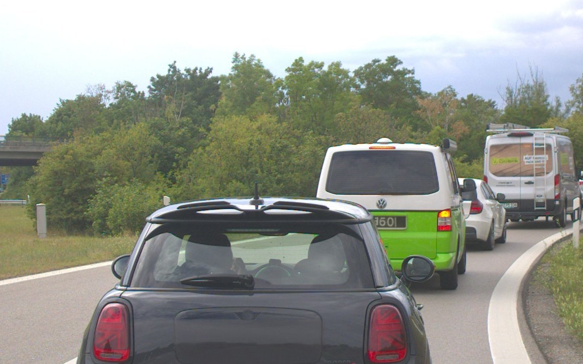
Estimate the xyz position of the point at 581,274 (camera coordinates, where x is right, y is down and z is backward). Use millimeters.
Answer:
(4415, 1396, -22380)

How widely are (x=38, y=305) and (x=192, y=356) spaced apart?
11095mm

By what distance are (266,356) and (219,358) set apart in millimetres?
241

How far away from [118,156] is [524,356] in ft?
153

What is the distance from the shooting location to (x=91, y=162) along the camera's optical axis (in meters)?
58.9

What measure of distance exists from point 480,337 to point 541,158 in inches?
933

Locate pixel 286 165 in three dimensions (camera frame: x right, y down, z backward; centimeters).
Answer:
(-21, -61, -5663)

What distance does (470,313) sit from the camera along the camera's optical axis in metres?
16.4

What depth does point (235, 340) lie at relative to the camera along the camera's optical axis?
21.7 ft

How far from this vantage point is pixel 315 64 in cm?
7114

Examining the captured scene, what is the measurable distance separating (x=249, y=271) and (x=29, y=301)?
32.9ft

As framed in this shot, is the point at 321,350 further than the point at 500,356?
No

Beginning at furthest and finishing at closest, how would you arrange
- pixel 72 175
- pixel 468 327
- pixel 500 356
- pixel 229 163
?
pixel 72 175, pixel 229 163, pixel 468 327, pixel 500 356

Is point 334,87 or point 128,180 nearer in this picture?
point 128,180

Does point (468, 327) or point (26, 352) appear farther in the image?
point (468, 327)

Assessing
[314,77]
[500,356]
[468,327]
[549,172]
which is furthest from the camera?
[314,77]

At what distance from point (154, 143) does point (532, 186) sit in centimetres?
3217

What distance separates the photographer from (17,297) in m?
18.3

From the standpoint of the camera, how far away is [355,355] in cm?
663

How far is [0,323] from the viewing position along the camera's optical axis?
49.5 feet

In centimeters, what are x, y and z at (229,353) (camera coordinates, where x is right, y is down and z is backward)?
(-28, 78, -671)

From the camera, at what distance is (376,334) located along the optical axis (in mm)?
6649

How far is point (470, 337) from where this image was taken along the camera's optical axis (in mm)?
14031
